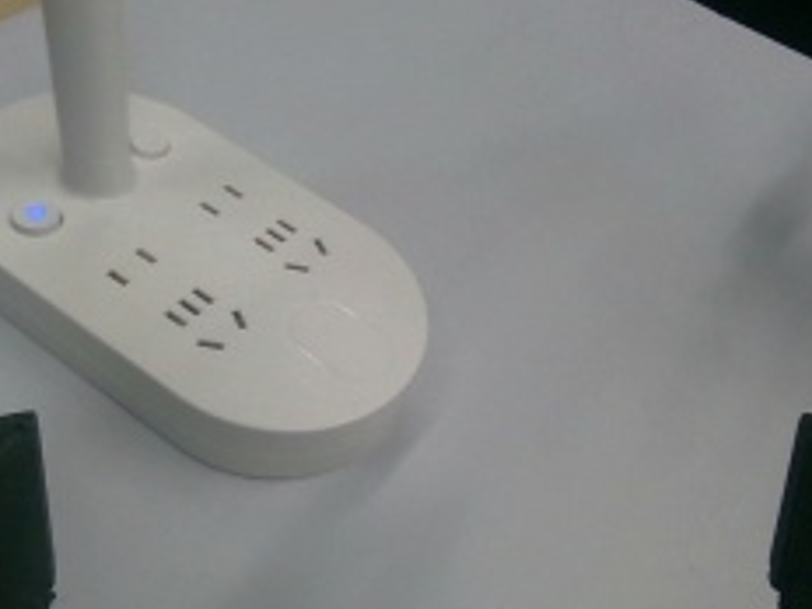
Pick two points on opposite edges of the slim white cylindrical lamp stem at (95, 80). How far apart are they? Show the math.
True size ≈ 2.1 cm
Edge pixels: (52, 83), (126, 79)
Apparent size = √((126 − 52)² + (83 − 79)²) = 74 px
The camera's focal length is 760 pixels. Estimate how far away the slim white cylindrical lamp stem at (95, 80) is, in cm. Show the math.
Distance = focal length × true size ÷ apparent size = 760 × 2.1 ÷ 74 = 21.6 cm
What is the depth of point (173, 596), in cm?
21.7
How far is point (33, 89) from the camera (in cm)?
32.7
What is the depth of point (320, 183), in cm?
32.6
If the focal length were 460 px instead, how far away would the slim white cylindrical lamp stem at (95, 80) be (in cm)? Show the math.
Distance = focal length × true size ÷ apparent size = 460 × 2.1 ÷ 74 = 13.1 cm
